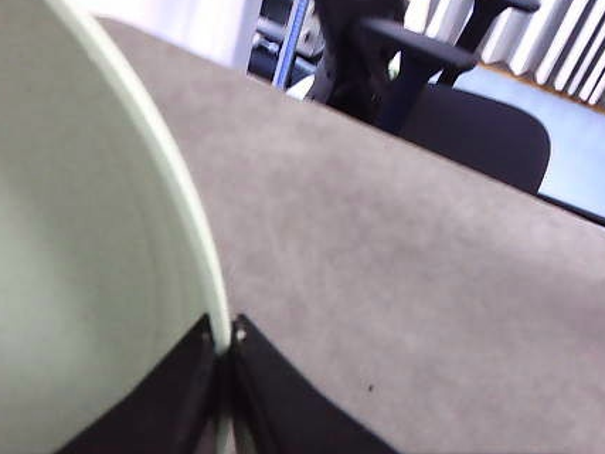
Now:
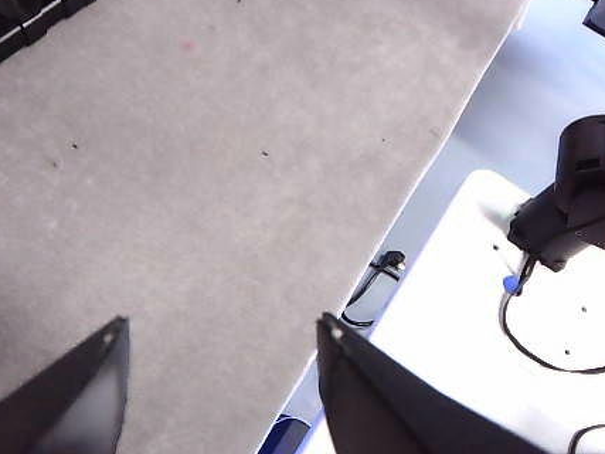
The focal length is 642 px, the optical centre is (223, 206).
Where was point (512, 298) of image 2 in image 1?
out of view
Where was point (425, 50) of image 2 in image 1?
out of view
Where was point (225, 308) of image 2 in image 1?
out of view
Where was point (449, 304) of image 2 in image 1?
out of view
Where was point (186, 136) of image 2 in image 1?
out of view
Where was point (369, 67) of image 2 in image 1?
out of view
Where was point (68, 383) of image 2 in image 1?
on the gripper
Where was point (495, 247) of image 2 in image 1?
out of view
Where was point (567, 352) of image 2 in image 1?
out of view
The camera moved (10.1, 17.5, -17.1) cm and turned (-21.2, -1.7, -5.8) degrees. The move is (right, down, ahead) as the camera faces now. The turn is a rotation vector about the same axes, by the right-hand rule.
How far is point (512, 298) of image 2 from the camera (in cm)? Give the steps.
Match in image 1: out of view, so can't triangulate
Depth ≈ 55.5 cm
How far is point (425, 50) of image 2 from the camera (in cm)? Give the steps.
Match in image 1: out of view, so can't triangulate
Depth ≈ 68.7 cm
